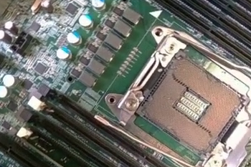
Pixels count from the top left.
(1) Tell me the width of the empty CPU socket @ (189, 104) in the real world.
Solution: approximately 5.8 centimetres
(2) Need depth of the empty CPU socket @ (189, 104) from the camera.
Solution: approximately 19.4 centimetres
